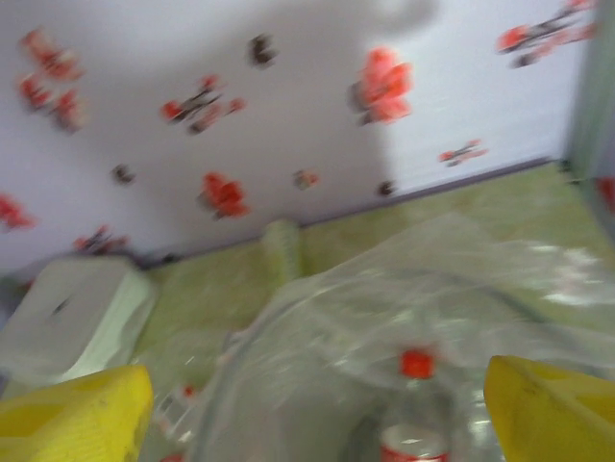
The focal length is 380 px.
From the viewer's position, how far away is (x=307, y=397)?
33.1 centimetres

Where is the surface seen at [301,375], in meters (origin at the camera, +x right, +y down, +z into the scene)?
(-0.007, 0.120, 0.313)

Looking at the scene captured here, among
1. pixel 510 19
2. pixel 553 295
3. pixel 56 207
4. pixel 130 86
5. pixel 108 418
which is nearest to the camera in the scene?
pixel 108 418

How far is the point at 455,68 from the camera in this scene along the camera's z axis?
0.512 meters

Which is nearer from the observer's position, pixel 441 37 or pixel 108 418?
pixel 108 418

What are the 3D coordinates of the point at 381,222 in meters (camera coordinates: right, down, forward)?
(0.128, -0.016, 0.667)

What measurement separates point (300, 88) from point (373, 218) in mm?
267

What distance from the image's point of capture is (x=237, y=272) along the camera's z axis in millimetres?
716

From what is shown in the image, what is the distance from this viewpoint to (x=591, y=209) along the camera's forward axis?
0.549 metres

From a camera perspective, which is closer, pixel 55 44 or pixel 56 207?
pixel 55 44

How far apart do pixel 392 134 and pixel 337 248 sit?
215 millimetres

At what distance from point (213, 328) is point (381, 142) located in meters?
0.427

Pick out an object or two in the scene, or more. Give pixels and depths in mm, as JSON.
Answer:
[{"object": "red cap", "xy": [416, 364], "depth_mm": 346}]

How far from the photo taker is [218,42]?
1.581ft

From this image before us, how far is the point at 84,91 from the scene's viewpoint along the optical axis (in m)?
0.528

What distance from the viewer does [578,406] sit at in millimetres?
66

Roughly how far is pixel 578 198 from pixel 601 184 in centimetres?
6.8

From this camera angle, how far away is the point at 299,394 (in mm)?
322
